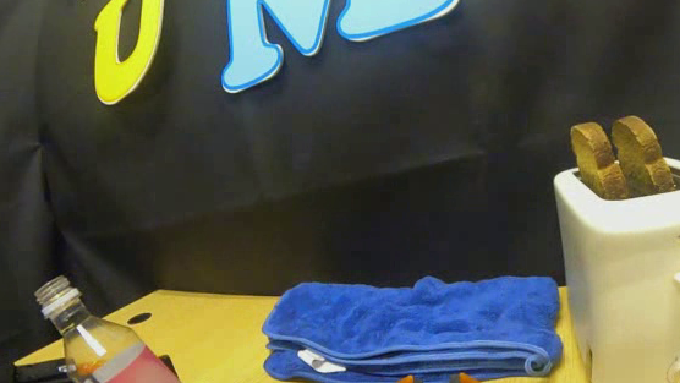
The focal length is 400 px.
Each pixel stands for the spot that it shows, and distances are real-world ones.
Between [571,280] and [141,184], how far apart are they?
28.12 inches

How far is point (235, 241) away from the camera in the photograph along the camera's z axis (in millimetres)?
602

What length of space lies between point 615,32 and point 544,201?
0.235 metres

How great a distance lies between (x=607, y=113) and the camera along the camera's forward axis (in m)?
0.334

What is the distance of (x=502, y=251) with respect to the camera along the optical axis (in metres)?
0.419

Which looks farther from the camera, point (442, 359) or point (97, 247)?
point (97, 247)

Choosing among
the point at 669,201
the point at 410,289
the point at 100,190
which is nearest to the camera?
the point at 669,201

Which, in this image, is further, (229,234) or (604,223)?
(229,234)

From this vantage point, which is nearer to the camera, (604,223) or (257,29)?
(604,223)

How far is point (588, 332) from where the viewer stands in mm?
214

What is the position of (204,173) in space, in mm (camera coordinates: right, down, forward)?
(-216, -34, 595)

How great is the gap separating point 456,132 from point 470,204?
95 mm

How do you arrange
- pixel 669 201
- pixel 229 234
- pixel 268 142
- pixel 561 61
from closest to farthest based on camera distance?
pixel 669 201 < pixel 561 61 < pixel 268 142 < pixel 229 234

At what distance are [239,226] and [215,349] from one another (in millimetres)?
210

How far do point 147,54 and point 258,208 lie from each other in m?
0.379

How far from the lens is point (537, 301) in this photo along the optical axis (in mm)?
336

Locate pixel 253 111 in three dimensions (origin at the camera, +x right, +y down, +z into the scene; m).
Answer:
(-0.124, -0.124, 0.527)

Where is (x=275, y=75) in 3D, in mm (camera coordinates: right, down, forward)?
(-92, -174, 499)

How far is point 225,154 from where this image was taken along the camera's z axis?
0.566 metres

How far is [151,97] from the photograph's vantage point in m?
0.623

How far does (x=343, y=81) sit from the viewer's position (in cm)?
45.7

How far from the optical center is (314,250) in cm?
53.6

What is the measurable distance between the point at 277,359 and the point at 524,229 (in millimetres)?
323
